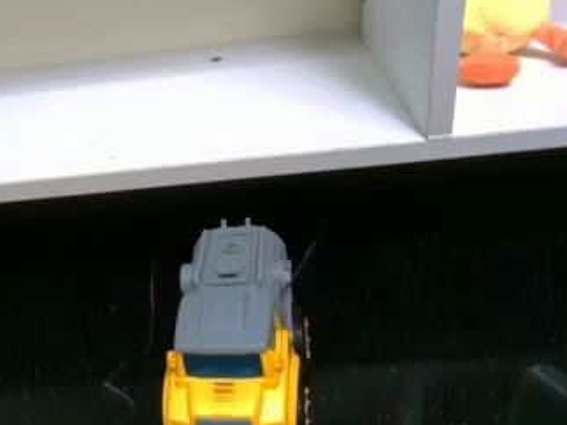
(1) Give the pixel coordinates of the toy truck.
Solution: (x=234, y=350)
